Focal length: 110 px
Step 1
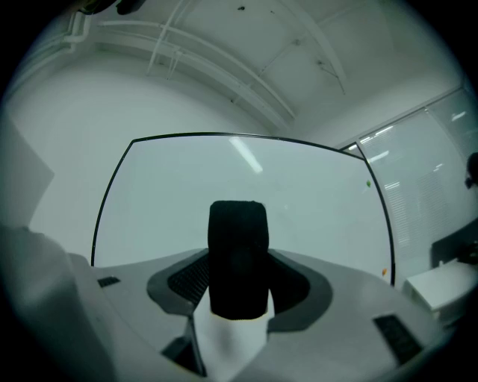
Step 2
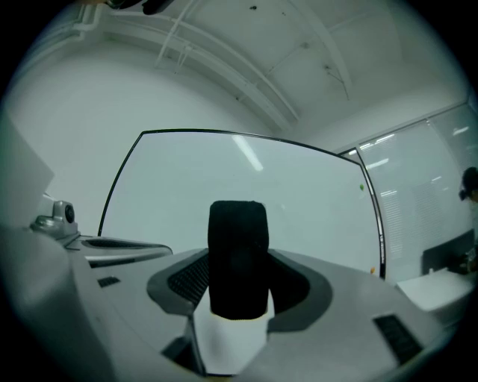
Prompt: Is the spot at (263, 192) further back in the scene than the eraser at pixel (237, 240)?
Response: Yes

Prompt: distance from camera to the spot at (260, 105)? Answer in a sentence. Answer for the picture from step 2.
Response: Along the camera's viewing axis, the spot at (260, 105) is 163.3 cm out.

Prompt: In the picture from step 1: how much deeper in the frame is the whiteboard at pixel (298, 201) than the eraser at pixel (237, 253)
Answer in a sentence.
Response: The depth of the whiteboard at pixel (298, 201) exceeds that of the eraser at pixel (237, 253) by 20.7 cm.

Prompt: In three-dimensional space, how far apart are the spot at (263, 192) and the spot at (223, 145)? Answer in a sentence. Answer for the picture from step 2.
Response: The actual distance between the spot at (263, 192) and the spot at (223, 145) is close to 22.6 cm.

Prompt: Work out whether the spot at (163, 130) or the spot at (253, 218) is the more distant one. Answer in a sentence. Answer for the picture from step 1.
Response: From the camera's viewpoint, the farther of the spot at (163, 130) and the spot at (253, 218) is the spot at (163, 130).

